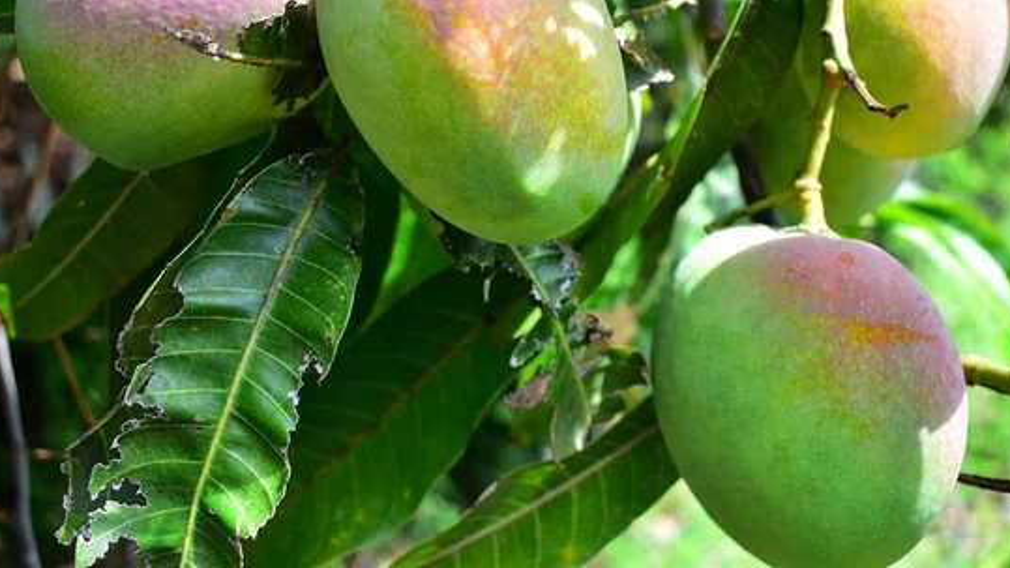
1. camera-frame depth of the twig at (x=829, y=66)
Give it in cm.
58.5 centimeters
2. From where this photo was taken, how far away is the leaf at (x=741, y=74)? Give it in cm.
62.4 centimeters
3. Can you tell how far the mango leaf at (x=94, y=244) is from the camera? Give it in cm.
61.5 centimeters
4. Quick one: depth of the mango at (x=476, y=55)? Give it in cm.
48.1 centimeters
